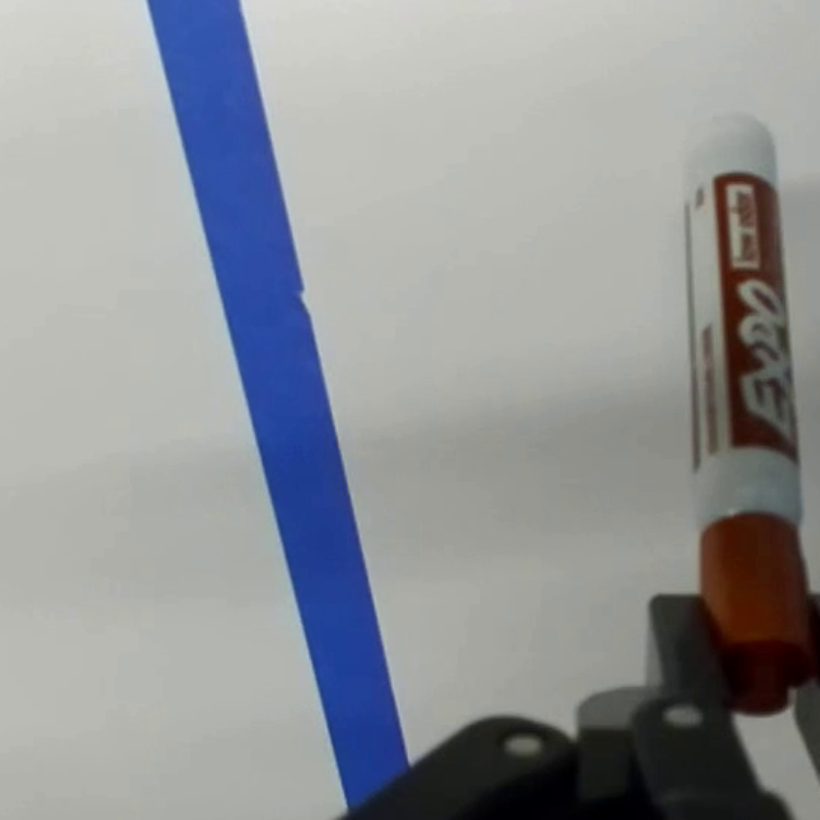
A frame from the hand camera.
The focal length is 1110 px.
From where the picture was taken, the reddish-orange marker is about 7.2 inches away.
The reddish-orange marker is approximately 0.6 inches in width.
